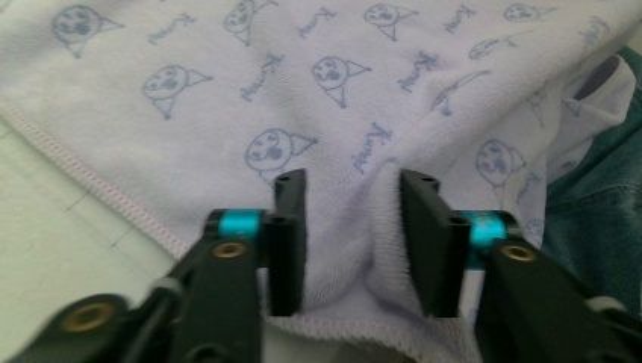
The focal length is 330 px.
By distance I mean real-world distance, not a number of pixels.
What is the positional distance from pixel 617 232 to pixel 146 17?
30.3 cm

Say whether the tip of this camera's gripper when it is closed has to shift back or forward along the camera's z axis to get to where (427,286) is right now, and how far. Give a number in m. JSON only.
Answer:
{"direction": "back", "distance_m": 0.034}

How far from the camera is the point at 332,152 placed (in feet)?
0.39

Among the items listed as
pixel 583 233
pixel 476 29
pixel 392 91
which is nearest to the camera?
pixel 392 91

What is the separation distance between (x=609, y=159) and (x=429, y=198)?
0.26 meters

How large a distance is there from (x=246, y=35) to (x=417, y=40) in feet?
0.28

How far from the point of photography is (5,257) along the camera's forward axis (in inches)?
4.28

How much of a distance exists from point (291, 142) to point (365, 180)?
0.03 metres

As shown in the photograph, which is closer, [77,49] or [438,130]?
[438,130]

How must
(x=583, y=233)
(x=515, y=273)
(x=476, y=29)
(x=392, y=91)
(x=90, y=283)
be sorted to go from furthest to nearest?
(x=583, y=233) > (x=476, y=29) > (x=392, y=91) > (x=90, y=283) > (x=515, y=273)

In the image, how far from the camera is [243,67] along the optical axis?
0.15 meters

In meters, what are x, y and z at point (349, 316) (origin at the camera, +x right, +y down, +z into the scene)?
(0.008, 0.037, 0.090)

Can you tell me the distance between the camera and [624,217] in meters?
0.21

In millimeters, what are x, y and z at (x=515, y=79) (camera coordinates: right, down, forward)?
(81, -43, 136)

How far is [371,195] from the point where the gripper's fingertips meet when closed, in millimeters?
12

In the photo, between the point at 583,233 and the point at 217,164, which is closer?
the point at 217,164

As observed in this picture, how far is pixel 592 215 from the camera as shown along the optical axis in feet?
0.74

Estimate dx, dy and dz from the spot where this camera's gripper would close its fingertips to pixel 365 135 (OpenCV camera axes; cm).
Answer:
(0.8, -2.5, 1.5)

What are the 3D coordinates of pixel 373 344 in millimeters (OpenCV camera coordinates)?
(14, 44, 88)

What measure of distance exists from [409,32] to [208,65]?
0.10 metres

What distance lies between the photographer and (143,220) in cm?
11.8

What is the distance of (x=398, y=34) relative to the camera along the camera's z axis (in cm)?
16.8

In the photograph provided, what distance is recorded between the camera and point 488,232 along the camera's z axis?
7.7cm

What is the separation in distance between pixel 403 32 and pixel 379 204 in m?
0.11

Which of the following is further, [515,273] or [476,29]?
[476,29]

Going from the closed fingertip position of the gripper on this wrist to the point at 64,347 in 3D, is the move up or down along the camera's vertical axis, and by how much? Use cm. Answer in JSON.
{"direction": "down", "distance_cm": 1.7}

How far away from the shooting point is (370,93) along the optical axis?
0.14m
